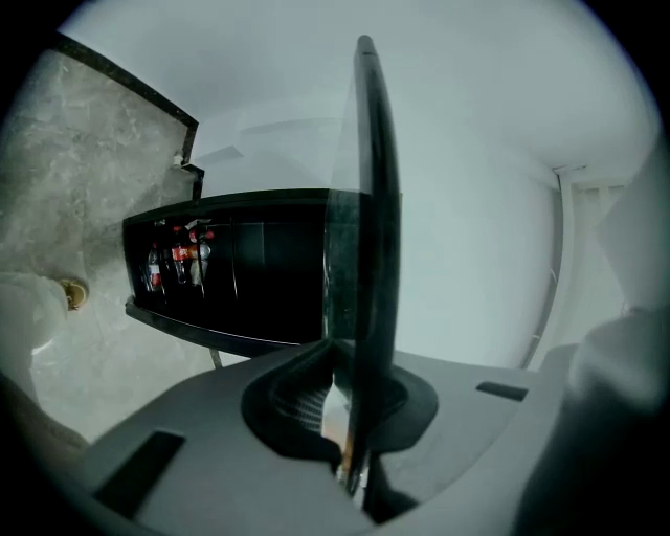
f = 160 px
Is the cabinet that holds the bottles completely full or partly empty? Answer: The cabinet is partly empty.
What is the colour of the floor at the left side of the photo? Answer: Mottled grey
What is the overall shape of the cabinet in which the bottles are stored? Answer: Rectangular
how far is it the shelf at (281, 270) to pixel (210, 242)
(Unit: mm) Just the number. Answer: 373
